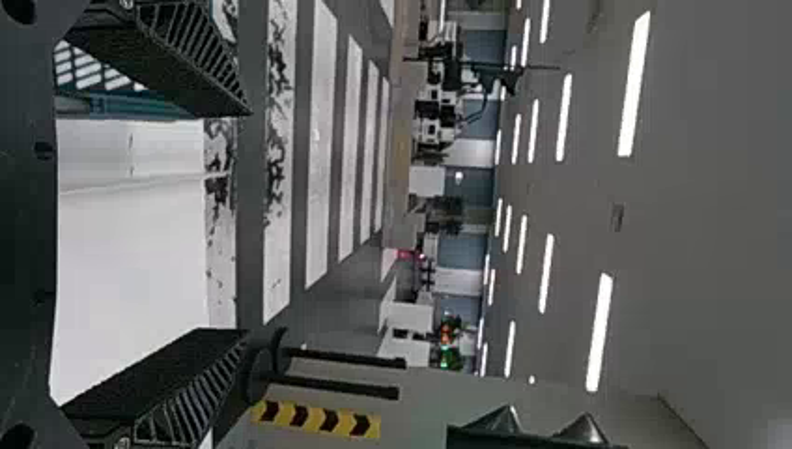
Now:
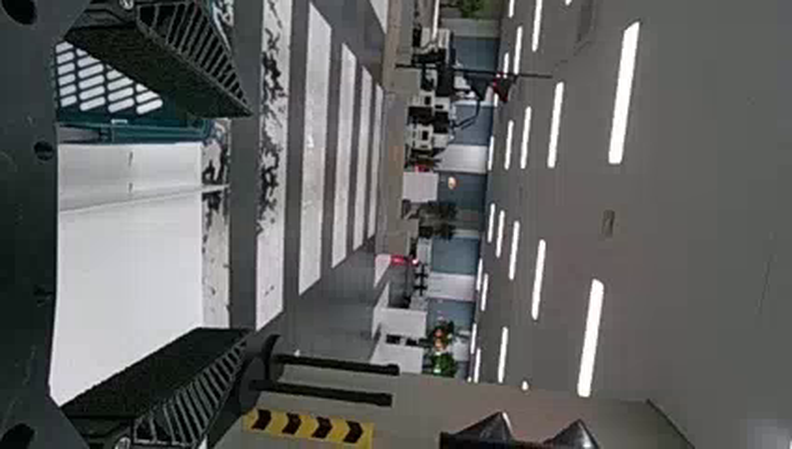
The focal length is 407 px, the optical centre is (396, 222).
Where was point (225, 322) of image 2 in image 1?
[231, 316]
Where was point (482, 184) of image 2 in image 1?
[489, 179]
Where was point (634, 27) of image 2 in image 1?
[644, 17]
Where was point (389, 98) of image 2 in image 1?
[395, 92]
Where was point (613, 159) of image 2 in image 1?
[622, 152]
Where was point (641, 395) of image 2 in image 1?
[651, 390]
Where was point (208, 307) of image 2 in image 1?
[214, 300]
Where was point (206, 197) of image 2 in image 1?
[213, 190]
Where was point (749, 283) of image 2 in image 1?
[764, 277]
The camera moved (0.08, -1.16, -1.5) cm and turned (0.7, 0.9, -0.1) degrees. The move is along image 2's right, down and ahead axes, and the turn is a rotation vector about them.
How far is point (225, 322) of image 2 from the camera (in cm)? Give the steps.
In image 1: (231, 316)
Lens distortion: small
With the camera's turn undone = (231, 316) rotated by (-0.7, -0.9, 0.1) degrees = (223, 322)
Disparity in x = 223 - 225 = -2 px, too small to triangulate
Estimated depth ≈ 217.1 cm
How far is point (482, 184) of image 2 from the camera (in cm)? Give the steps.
In image 1: (489, 179)
Lens distortion: small
With the camera's turn undone = (489, 179) rotated by (-0.7, -0.9, 0.1) degrees = (482, 184)
Disparity in x = 482 - 482 = 0 px, too small to triangulate
Estimated depth ≈ 1423.9 cm
